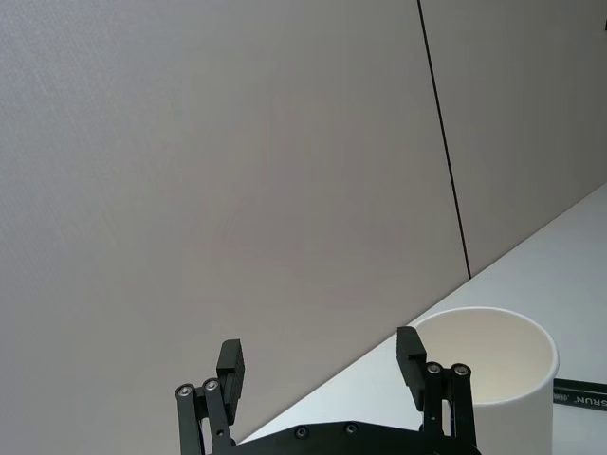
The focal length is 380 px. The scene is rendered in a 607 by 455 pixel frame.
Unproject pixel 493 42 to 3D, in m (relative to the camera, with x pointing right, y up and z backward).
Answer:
(0.236, 0.225, -0.463)

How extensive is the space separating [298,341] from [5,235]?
26.1 centimetres

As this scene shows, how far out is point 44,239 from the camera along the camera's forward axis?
0.264 meters

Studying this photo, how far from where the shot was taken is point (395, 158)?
41.2cm

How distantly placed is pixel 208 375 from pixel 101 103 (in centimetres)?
24.3

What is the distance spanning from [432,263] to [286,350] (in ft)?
0.693

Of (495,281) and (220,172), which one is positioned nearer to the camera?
(220,172)

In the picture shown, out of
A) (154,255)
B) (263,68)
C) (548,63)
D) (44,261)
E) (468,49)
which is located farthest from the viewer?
(548,63)

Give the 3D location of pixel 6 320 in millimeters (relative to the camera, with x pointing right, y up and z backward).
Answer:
(-208, -69, -258)

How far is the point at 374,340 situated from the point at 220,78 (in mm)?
321

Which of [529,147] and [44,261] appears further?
[529,147]

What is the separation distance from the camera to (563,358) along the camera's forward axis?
0.351 meters

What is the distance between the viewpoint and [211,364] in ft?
1.105

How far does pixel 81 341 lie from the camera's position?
283mm

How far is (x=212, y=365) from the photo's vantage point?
338 millimetres

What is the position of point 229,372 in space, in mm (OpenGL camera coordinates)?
(-32, -64, -157)

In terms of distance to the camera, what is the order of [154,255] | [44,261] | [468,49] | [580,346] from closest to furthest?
1. [44,261]
2. [154,255]
3. [580,346]
4. [468,49]

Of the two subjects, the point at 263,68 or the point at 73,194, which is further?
the point at 263,68

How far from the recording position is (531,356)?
217 millimetres

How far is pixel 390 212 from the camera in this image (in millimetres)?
418

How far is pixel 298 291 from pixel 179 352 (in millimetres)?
122

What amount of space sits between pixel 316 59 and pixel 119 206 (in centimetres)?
21.8

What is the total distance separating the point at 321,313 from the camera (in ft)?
1.280
